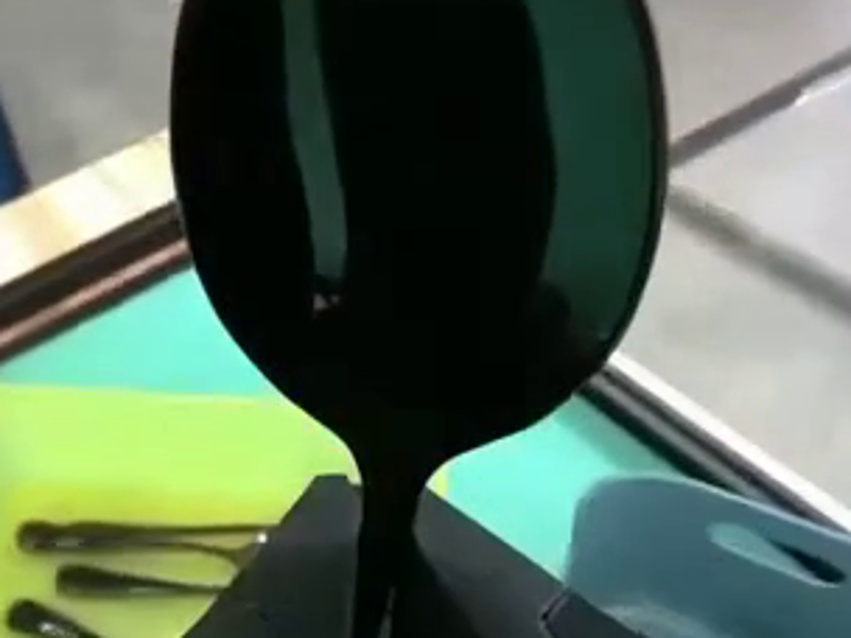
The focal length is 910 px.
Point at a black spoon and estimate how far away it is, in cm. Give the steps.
Pixel: (418, 85)
Edge pixels: (197, 264), (648, 264)
Size in pixels = 648 − 197 = 451 px
Real size ≈ 4.4 cm
Depth = focal length × real size ÷ size in pixels = 910 × 4.4 ÷ 451 = 8.9 cm
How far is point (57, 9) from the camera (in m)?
2.713
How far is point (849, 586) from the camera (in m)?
0.334
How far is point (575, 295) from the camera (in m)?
0.088
